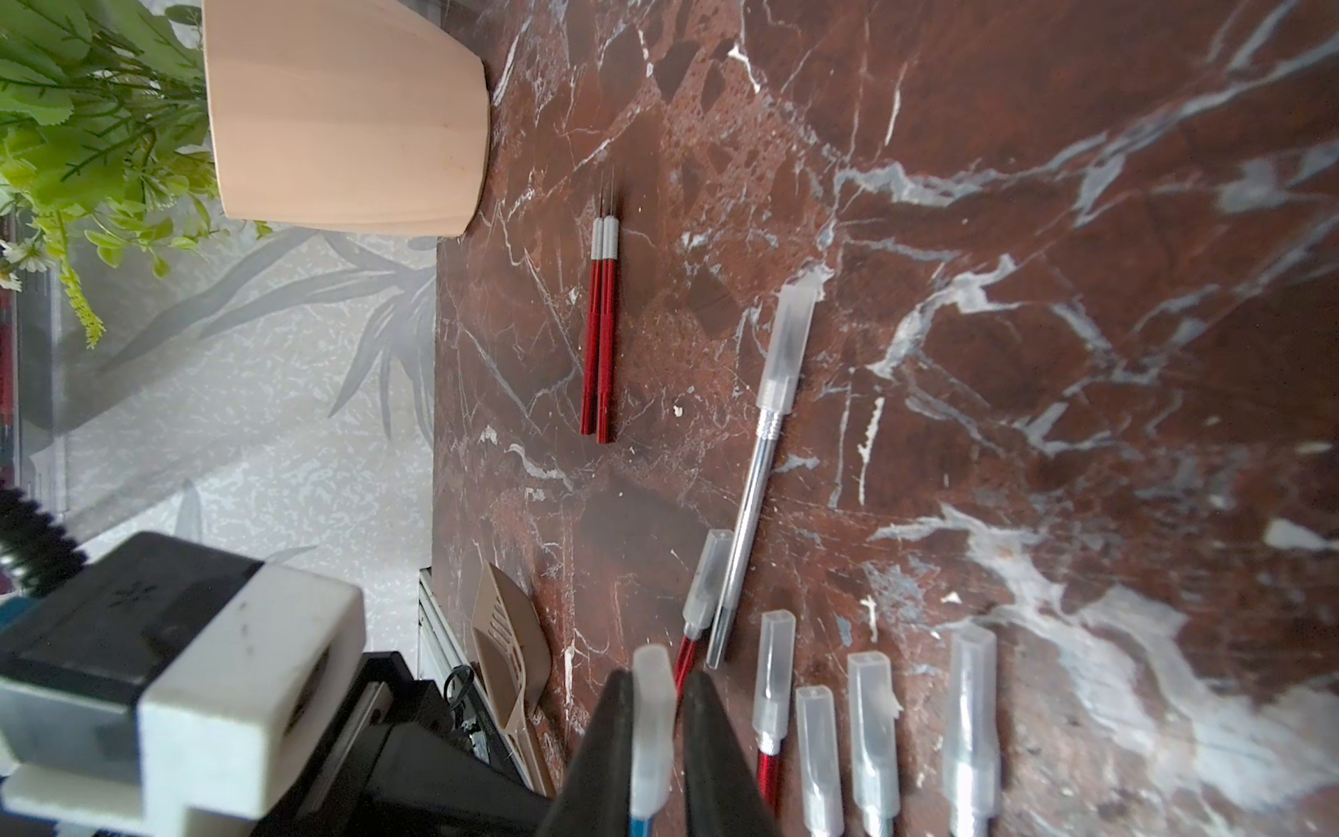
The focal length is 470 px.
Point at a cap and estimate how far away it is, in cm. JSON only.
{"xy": [778, 620], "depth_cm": 16.5}
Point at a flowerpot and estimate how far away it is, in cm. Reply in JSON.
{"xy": [346, 91], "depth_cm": 33.7}
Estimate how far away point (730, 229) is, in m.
0.192
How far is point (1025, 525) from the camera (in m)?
0.115
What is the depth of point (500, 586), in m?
0.351
